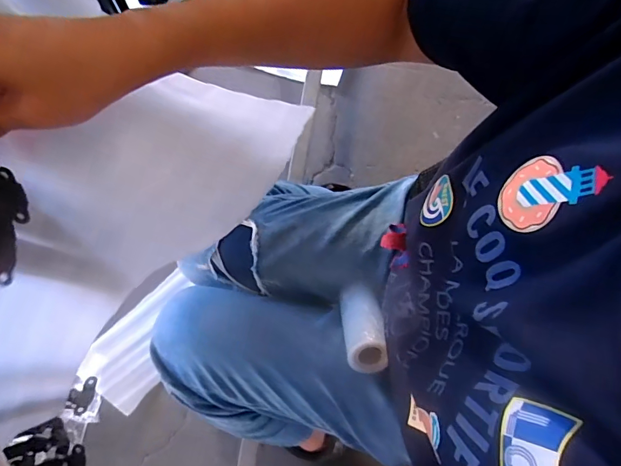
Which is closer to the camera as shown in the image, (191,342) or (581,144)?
(581,144)

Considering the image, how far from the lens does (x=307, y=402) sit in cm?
45.9

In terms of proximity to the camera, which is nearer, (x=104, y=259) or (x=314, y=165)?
(x=104, y=259)

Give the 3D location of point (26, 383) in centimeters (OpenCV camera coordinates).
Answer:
(-19.9, 10.5, 29.8)

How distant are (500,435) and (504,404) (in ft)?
0.05

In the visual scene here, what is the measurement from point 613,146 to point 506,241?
7.0cm

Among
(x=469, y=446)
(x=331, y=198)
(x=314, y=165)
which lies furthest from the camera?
(x=314, y=165)

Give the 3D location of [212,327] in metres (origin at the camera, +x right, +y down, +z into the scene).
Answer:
(-0.102, 0.098, 0.443)

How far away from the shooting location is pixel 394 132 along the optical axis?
954 mm

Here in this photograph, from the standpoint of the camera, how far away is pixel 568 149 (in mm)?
210

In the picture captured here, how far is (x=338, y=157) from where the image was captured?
3.090 feet

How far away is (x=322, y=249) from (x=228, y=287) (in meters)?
0.11

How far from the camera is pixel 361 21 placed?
28.2 cm

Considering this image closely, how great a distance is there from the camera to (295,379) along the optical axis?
17.92 inches

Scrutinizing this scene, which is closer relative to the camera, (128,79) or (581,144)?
(581,144)

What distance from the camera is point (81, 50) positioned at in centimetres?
21.7

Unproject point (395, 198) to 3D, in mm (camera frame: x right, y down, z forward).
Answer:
(102, -41, 513)

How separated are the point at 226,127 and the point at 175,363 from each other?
260mm

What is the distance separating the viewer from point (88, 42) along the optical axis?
0.22 m

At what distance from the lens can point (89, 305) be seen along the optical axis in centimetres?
33.6

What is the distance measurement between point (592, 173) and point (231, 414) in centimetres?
43.9

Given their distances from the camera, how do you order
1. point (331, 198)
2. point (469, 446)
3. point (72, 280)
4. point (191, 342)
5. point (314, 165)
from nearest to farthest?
point (469, 446), point (72, 280), point (191, 342), point (331, 198), point (314, 165)

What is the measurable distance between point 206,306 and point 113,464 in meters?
0.55
